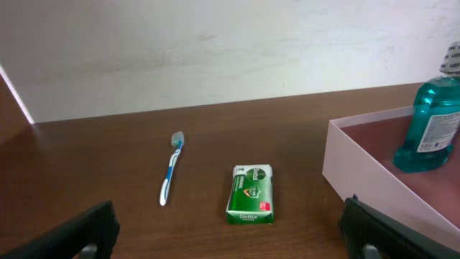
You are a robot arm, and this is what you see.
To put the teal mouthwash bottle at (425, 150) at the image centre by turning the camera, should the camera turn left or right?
right
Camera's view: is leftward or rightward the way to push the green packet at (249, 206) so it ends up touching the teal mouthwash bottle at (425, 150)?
rightward
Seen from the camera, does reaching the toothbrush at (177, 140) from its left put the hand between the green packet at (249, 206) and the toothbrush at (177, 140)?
no
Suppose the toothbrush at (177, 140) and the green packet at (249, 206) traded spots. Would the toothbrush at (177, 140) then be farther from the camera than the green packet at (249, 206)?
no
